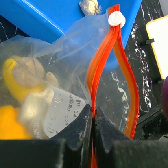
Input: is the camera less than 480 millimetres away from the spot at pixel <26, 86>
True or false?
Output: true
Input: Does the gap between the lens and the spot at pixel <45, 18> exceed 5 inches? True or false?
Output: true
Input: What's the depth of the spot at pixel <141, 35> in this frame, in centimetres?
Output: 61.3 centimetres
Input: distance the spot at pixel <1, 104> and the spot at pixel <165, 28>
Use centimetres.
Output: 55.7 centimetres
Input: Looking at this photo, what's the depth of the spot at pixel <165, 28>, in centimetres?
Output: 58.8 centimetres
